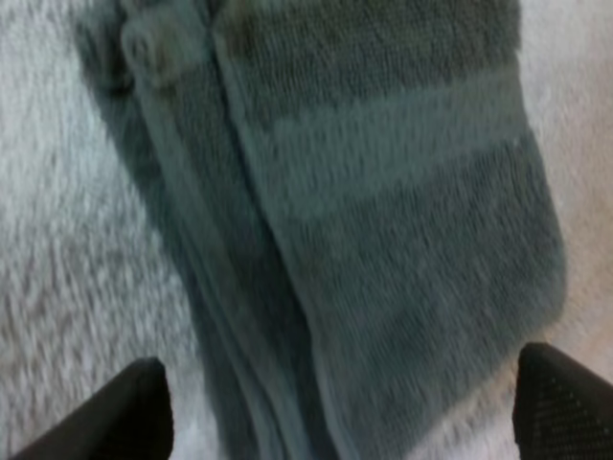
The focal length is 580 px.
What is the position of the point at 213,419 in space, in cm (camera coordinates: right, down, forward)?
(-2.4, 4.1, 13.4)

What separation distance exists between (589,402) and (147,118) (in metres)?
0.096

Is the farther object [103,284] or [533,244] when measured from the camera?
[533,244]

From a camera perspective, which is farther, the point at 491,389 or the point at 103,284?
the point at 491,389

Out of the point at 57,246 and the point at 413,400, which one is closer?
the point at 57,246

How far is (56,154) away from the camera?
0.110m

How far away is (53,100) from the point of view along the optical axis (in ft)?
0.361

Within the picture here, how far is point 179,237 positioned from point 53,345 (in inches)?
1.31

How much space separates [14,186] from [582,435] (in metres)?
0.100

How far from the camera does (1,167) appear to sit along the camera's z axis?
0.343 ft

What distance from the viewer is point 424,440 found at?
183 mm

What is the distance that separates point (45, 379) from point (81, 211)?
3.2cm

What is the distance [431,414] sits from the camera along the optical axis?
0.185 m

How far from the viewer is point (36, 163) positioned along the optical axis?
0.108 meters

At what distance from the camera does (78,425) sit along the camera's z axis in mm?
79

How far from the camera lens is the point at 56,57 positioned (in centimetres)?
11.0

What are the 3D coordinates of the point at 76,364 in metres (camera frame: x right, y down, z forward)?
(-0.047, 0.024, 0.113)
